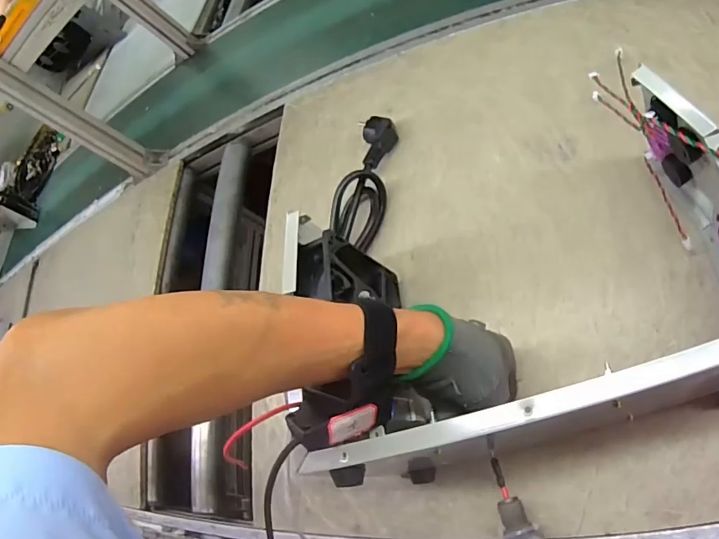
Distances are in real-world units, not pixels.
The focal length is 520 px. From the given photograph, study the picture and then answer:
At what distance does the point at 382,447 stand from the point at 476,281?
0.22 meters

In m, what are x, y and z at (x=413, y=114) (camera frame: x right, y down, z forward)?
(0.060, -0.190, 0.608)

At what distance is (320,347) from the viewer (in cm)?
28.3

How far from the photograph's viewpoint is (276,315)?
0.27 meters

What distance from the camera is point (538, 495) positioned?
0.38m

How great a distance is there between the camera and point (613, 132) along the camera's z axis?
0.46 meters

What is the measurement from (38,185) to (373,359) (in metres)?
1.60

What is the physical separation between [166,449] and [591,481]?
720 millimetres

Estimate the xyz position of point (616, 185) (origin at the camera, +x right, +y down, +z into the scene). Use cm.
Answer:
(23.8, -8.4, 43.7)

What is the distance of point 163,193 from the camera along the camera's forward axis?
90.4 centimetres

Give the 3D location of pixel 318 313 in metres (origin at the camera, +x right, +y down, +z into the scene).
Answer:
(-0.023, 0.024, 0.285)

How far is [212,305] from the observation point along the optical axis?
249 millimetres

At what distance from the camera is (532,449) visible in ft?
1.27

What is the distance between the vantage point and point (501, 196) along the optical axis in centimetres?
50.5

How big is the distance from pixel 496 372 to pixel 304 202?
1.249 ft

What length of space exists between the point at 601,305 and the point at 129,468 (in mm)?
686

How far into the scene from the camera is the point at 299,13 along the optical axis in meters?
0.90

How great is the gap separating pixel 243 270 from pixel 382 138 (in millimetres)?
360
